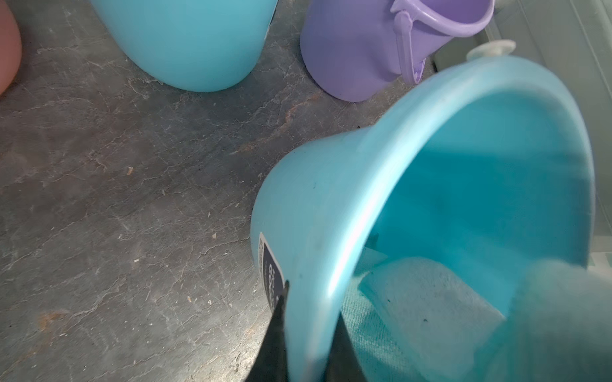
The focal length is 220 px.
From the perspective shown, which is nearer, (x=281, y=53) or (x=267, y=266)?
(x=267, y=266)

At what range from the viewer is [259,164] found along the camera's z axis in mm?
299

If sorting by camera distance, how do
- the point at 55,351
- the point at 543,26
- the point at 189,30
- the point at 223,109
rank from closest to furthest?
the point at 189,30
the point at 55,351
the point at 223,109
the point at 543,26

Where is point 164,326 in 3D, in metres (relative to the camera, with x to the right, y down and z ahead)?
(-0.146, 0.131, 0.231)

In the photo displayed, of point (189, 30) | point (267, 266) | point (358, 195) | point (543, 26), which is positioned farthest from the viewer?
point (543, 26)

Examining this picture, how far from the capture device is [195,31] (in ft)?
0.569

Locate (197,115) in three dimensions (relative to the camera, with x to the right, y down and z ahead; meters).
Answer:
(-0.137, -0.090, 0.279)

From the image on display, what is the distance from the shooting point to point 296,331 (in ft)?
0.215

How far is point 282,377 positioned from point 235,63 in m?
0.263

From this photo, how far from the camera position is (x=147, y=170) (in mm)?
249

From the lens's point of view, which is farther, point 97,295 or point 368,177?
point 97,295

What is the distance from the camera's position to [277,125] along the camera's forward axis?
0.319 metres

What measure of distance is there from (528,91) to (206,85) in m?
0.282

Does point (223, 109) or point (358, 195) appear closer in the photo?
point (358, 195)

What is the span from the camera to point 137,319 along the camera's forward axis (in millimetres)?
224

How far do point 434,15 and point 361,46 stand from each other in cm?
7.8

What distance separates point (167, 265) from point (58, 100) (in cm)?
19.6

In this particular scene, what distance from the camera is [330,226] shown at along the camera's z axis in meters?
0.064

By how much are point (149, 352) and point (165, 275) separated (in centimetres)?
6.8

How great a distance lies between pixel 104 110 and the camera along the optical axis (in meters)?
0.242

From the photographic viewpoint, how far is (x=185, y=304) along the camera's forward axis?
241 mm

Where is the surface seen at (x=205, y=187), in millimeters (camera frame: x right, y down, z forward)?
(-122, -5, 268)

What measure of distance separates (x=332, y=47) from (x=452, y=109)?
25.9 centimetres
